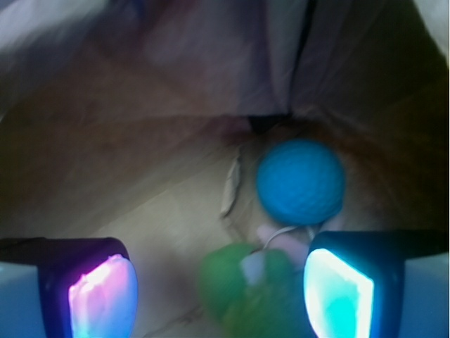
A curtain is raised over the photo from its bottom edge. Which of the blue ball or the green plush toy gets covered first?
the green plush toy
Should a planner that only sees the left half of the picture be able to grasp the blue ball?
no
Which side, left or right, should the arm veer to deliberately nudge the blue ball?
right
